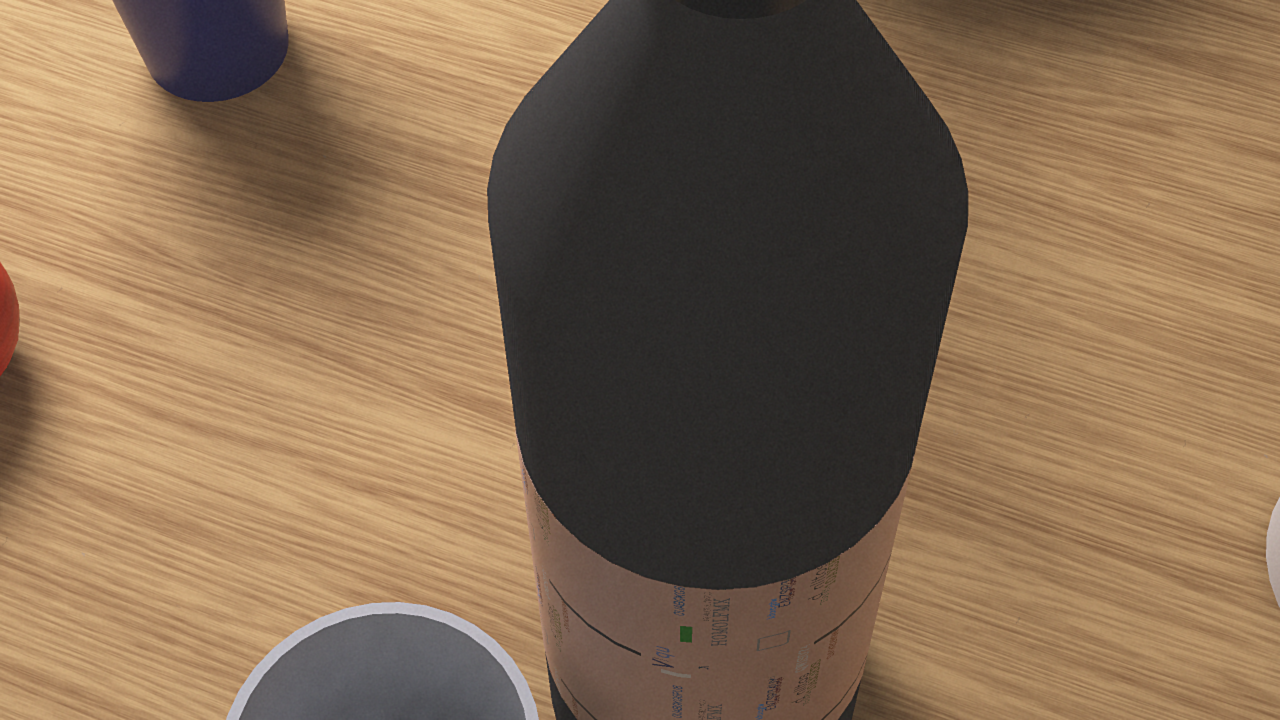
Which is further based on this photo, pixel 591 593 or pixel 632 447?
pixel 591 593

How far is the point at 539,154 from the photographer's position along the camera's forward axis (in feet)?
1.066

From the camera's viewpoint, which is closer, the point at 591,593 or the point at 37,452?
the point at 591,593

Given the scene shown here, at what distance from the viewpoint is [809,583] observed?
39.4 centimetres

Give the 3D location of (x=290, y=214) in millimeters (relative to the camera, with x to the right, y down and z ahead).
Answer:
(-117, -49, 630)

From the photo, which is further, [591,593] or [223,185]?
[223,185]

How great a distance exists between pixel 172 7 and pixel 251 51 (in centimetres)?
3.9

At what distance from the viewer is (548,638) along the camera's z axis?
1.563 ft

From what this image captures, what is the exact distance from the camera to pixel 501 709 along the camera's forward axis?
494 millimetres

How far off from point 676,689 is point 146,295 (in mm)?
265

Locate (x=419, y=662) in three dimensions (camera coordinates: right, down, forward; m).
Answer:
(-0.058, 0.079, 0.494)

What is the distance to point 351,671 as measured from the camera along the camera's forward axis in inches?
19.39

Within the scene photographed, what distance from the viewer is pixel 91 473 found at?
1.900ft

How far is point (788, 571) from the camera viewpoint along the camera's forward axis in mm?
385

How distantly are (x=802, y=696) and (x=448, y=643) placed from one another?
92 millimetres

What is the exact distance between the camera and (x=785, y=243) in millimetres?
307

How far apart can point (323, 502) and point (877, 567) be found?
0.697 feet

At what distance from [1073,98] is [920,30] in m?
0.060

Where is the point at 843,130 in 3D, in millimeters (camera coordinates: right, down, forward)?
(33, -37, 303)

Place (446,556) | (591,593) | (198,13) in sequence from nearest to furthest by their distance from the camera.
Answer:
(591,593), (446,556), (198,13)

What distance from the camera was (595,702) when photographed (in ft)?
1.535

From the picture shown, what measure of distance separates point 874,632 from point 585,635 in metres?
0.140

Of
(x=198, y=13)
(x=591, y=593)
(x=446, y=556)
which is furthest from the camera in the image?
(x=198, y=13)
